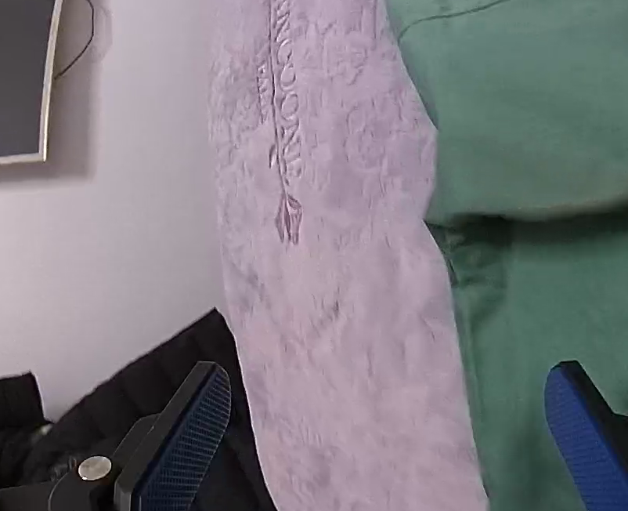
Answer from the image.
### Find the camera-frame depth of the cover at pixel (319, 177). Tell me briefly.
Close to 35.8 cm.

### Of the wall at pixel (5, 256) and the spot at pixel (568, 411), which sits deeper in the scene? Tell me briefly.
I think the wall at pixel (5, 256).

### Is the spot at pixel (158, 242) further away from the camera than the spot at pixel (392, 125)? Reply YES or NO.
YES.

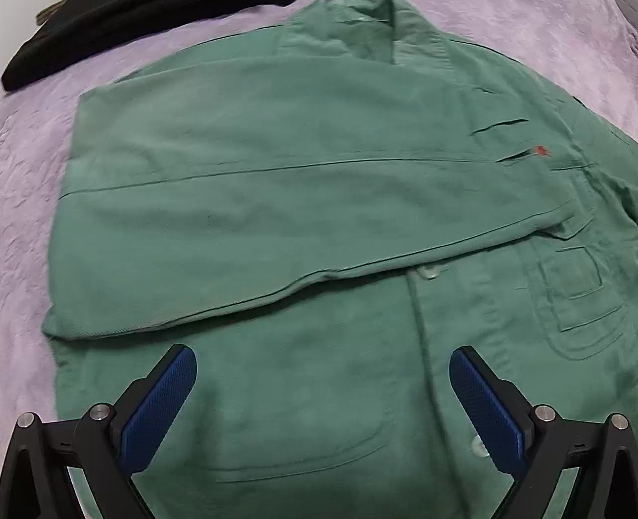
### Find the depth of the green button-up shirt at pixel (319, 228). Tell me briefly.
Close to 13.8 cm.

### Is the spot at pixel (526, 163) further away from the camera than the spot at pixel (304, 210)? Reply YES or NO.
YES.

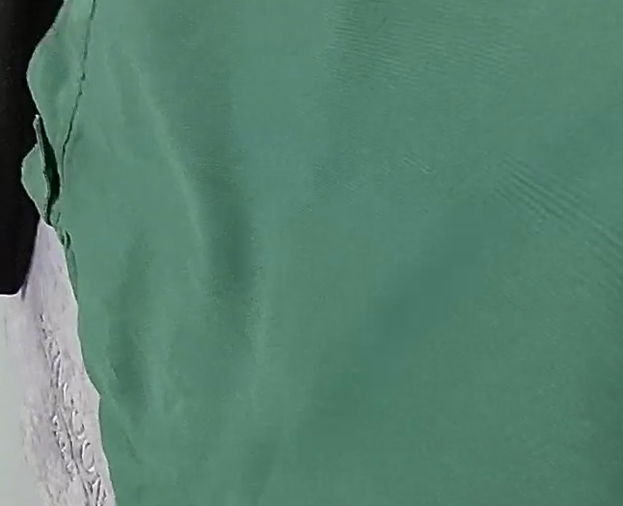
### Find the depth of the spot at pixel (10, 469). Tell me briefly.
Close to 111.8 cm.

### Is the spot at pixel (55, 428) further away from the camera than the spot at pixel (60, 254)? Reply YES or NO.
YES.

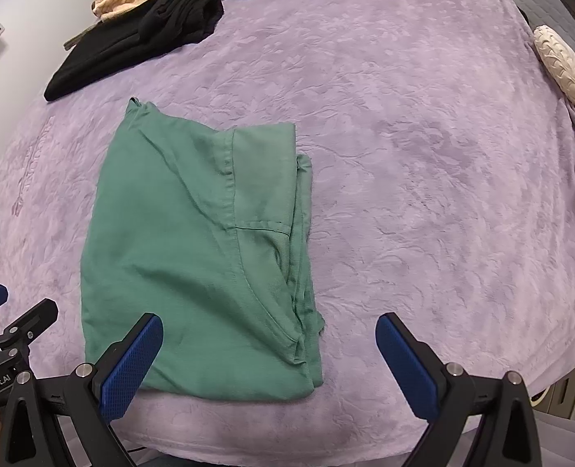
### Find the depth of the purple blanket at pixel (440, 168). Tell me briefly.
Close to 28.9 cm.

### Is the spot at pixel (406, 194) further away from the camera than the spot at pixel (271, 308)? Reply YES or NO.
YES.

